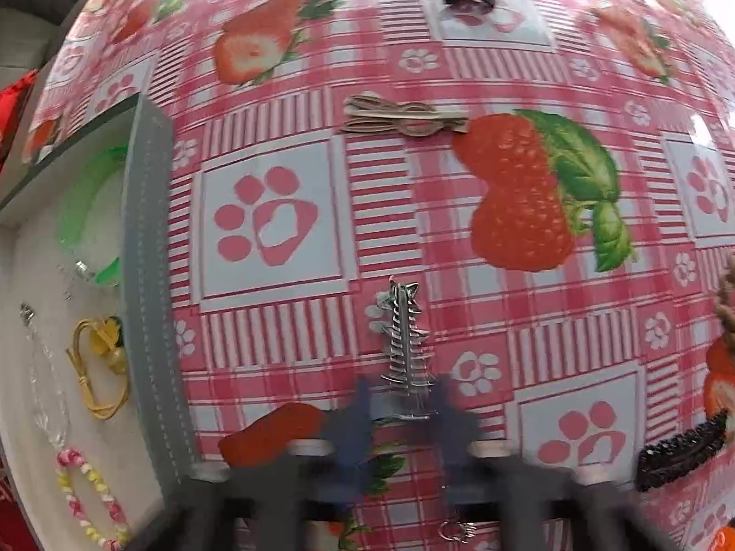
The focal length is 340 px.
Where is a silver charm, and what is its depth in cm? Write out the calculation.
Position in the image: (409, 374)
Opposite edges: (407, 284), (407, 419)
Span in the image = 419 - 284 = 135 px
Actual span ≈ 5.3 cm
Distance = focal length * actual span / span in the image = 340 * 5.3 / 135 = 13.3 cm
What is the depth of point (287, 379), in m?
0.127
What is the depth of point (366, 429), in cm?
9.2
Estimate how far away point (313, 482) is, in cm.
7.2
